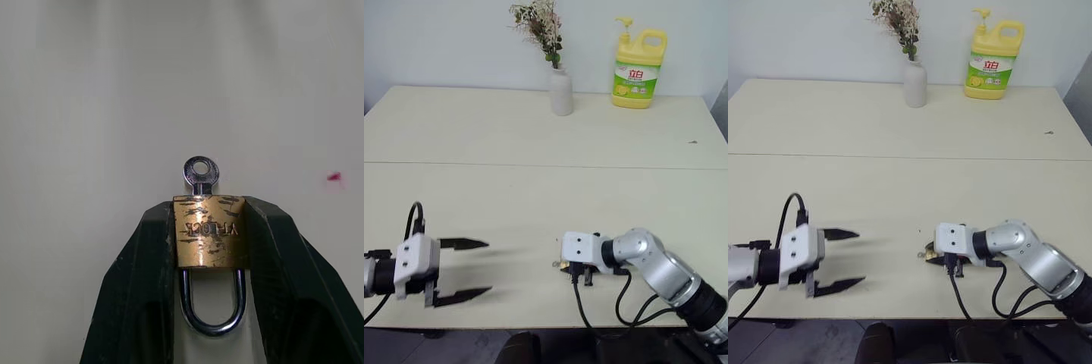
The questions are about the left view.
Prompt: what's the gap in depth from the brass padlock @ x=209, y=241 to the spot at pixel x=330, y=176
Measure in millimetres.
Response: roughly 29 mm

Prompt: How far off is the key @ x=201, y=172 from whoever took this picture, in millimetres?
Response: roughly 108 mm

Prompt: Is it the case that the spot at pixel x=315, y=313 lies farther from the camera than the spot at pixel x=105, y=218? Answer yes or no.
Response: no

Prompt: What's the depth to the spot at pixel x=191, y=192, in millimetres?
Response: roughly 110 mm

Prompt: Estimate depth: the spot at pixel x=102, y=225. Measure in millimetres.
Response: roughly 104 mm

